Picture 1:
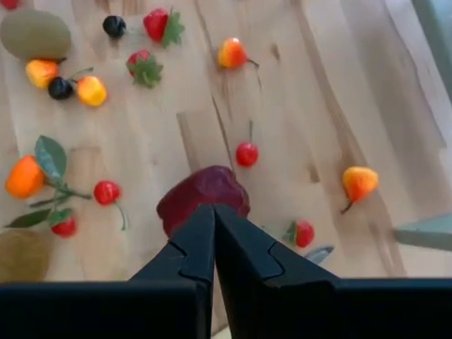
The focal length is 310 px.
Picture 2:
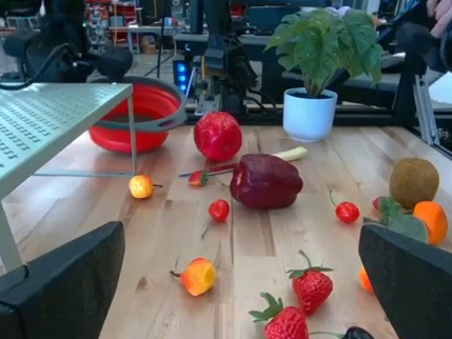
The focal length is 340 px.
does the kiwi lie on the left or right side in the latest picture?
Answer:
right
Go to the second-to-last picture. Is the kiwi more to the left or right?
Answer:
left
